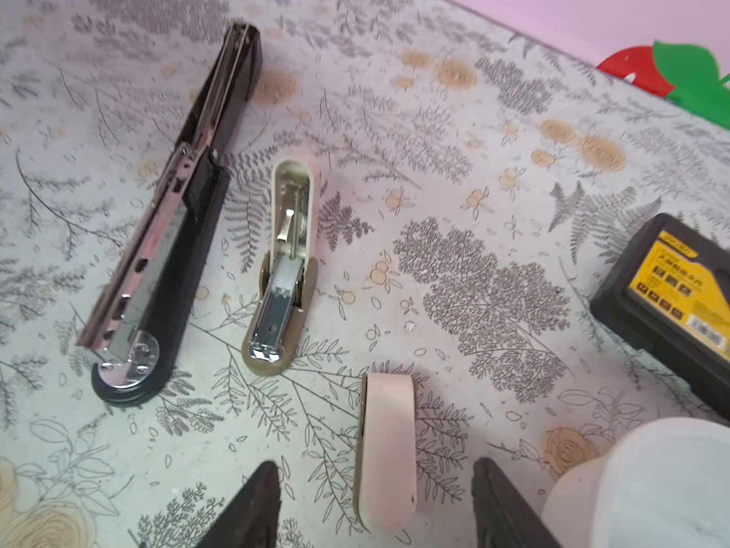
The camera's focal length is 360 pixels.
Pick the one closer to the gripper's fingertips: the opened beige stapler near (x=283, y=275) or the white tray near (x=608, y=464)?
the white tray
Tell me whether the white tray near (x=608, y=464) is left or right of the closed cream stapler near (x=386, y=454) in the image.
right
In the image, is the opened beige stapler near (x=283, y=275) up or down from the closed cream stapler near (x=386, y=454)?
up
